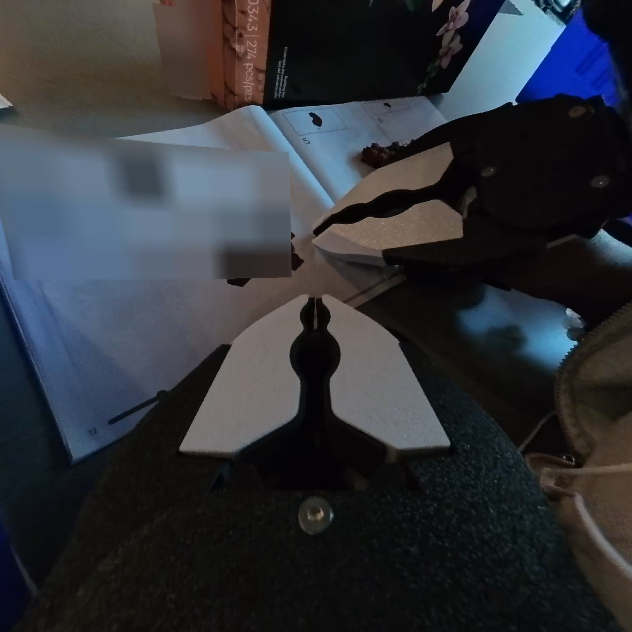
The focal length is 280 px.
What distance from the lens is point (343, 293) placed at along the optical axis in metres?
0.188

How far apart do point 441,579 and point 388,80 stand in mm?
355

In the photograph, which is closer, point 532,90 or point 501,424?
point 501,424

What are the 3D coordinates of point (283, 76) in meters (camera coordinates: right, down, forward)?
(-0.025, -0.184, 0.221)

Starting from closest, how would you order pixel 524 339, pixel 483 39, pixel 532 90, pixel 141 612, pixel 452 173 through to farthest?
pixel 141 612
pixel 452 173
pixel 524 339
pixel 532 90
pixel 483 39

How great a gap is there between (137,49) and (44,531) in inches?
12.50

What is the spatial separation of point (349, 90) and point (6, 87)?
0.248 m

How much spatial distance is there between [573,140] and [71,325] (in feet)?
0.816

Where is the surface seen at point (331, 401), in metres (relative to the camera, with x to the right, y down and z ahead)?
(0.004, 0.023, 0.075)

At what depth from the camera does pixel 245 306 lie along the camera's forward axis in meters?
0.167

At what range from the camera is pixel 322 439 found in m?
0.142

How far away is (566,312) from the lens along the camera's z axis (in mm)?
240

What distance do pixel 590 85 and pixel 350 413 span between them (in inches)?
17.50

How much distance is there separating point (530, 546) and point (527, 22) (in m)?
0.815

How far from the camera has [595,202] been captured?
0.117 m

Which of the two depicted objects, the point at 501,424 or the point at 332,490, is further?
the point at 501,424

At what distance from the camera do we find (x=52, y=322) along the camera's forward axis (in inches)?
5.43

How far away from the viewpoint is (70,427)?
0.407 feet

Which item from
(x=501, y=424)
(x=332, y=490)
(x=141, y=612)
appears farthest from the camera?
(x=501, y=424)

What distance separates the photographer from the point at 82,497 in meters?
0.116

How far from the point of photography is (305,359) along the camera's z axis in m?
0.160

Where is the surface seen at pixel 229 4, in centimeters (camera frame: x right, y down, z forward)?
(-5.1, -18.5, 17.1)

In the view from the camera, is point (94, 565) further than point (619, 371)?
No
